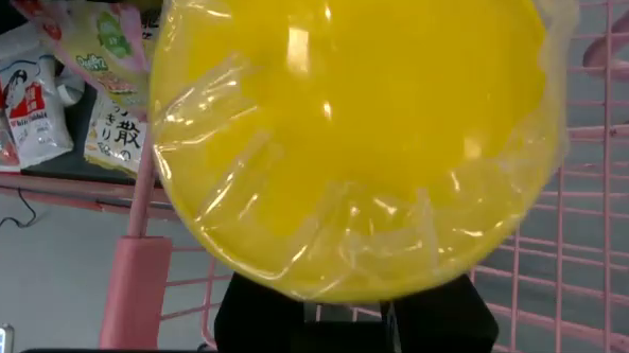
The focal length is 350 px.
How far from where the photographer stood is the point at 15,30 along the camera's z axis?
0.530 metres

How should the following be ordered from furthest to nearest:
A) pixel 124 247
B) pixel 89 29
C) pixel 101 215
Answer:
pixel 101 215
pixel 89 29
pixel 124 247

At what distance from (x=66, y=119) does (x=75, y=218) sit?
2.871 feet

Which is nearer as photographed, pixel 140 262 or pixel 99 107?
pixel 140 262

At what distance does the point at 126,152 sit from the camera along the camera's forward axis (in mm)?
462

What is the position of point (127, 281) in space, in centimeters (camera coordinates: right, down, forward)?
(-9.1, 5.1, 16.8)

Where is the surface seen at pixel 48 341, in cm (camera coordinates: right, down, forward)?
(-96.6, 60.0, 124.6)

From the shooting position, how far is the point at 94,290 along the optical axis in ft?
3.862

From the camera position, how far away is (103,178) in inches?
19.63

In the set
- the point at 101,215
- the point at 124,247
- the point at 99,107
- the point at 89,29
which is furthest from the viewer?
the point at 101,215

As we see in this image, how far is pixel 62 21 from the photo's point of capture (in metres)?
0.288

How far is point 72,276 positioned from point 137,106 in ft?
3.879

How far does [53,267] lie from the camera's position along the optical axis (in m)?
1.270

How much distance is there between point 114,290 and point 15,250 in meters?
1.654

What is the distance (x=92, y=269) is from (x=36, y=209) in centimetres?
40.7

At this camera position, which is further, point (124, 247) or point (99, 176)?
point (99, 176)

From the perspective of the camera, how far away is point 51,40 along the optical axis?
31.8 centimetres

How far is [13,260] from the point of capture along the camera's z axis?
137.4cm

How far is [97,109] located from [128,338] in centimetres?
42.0

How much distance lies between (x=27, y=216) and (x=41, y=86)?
115.2 centimetres

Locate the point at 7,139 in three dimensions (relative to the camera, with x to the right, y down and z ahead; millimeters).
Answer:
(-522, -64, 579)

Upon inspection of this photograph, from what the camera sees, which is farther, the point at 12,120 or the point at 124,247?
the point at 12,120

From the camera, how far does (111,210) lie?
1093mm
